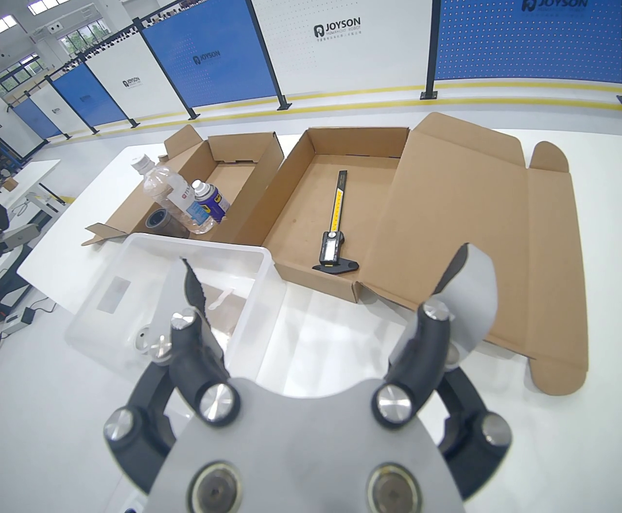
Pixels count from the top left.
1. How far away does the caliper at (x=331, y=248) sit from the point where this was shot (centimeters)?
~37.5 centimeters
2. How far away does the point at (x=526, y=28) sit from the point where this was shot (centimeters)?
~140.0 centimeters
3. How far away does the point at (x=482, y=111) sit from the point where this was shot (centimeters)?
~172.0 centimeters
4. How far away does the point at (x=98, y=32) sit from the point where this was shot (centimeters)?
~276.1 centimeters
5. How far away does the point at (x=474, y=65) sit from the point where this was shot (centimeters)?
~172.1 centimeters
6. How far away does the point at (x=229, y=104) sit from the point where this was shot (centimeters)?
~292.3 centimeters
